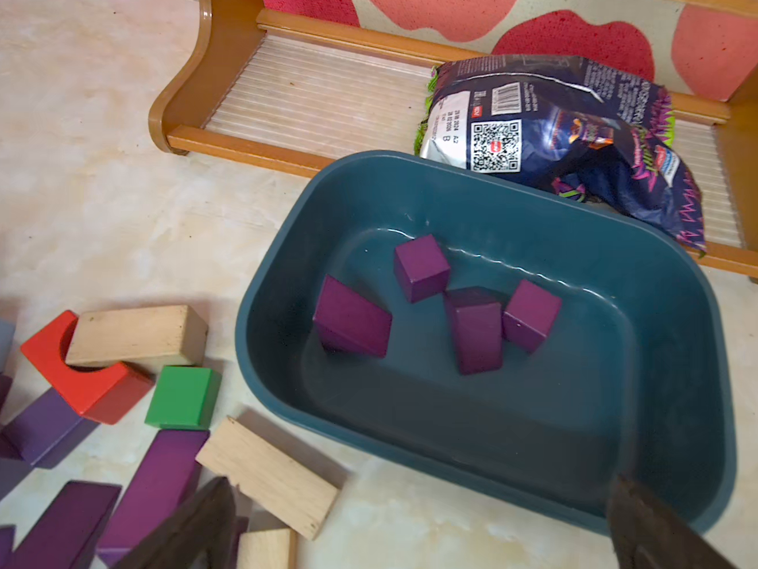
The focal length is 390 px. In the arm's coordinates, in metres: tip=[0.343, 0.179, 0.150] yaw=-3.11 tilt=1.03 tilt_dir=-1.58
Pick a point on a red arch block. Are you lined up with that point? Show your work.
Red arch block: pixel (102, 393)
Spot straight below the gripper: (400, 522)
Gap right in the image ~ -0.162 m
Gap up in the image ~ 0.052 m
Image right, in the arm's axes = (cos(yaw), sin(yaw)) = (cos(-3.11), sin(-3.11)) = (-1.000, -0.032)
Image up, in the arm's axes = (-sin(yaw), cos(yaw)) = (0.032, -1.000)
Move = gap right * image right + gap up * image up = -0.162 * (-1.000, -0.032) + 0.052 * (0.032, -1.000) = (0.164, -0.047) m
New position = tip + move = (0.343, 0.179) + (0.164, -0.047) = (0.507, 0.132) m
Distance to move = sqrt(0.164**2 + (-0.047)**2) = 0.171 m
Lined up (within 0.02 m)? 0.171 >= 0.02, so no
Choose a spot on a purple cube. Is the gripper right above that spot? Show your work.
Purple cube: pixel (351, 321)
Spot straight below the gripper: (400, 522)
Gap right in the image ~ -0.035 m
Gap up in the image ~ 0.098 m
Image right, in the arm's axes = (cos(yaw), sin(yaw)) = (cos(-3.11), sin(-3.11)) = (-1.000, -0.032)
Image up, in the arm's axes = (-sin(yaw), cos(yaw)) = (0.032, -1.000)
Move = gap right * image right + gap up * image up = -0.035 * (-1.000, -0.032) + 0.098 * (0.032, -1.000) = (0.038, -0.097) m
New position = tip + move = (0.343, 0.179) + (0.038, -0.097) = (0.381, 0.082) m
Distance to move = sqrt(0.038**2 + (-0.097)**2) = 0.104 m
Lined up (within 0.02 m)? 0.104 >= 0.02, so no
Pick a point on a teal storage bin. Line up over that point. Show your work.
Teal storage bin: pixel (615, 402)
Spot straight below the gripper: (400, 522)
Gap right in the image ~ 0.136 m
Gap up in the image ~ 0.064 m
Image right, in the arm's axes = (cos(yaw), sin(yaw)) = (cos(-3.11), sin(-3.11)) = (-1.000, -0.032)
Image up, in the arm's axes = (-sin(yaw), cos(yaw)) = (0.032, -1.000)
Move = gap right * image right + gap up * image up = 0.136 * (-1.000, -0.032) + 0.064 * (0.032, -1.000) = (-0.134, -0.068) m
New position = tip + move = (0.343, 0.179) + (-0.134, -0.068) = (0.209, 0.111) m
Distance to move = sqrt((-0.134)**2 + (-0.068)**2) = 0.150 m
Lined up to begin with (within 0.02 m)? 0.150 >= 0.02, so no
